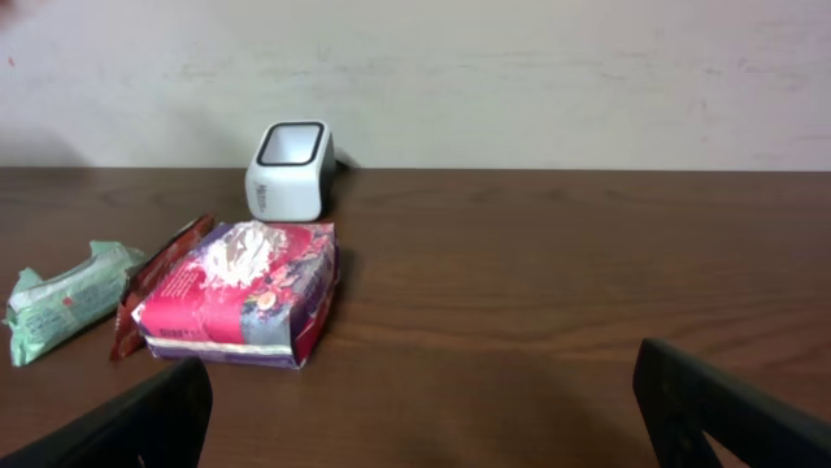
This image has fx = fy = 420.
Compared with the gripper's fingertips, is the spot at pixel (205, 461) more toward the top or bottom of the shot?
bottom

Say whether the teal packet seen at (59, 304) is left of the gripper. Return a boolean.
true

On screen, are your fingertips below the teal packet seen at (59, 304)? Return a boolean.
true

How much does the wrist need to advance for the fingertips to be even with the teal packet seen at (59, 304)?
about 204mm

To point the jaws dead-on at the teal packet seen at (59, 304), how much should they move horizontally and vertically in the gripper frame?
left 282mm / down 119mm

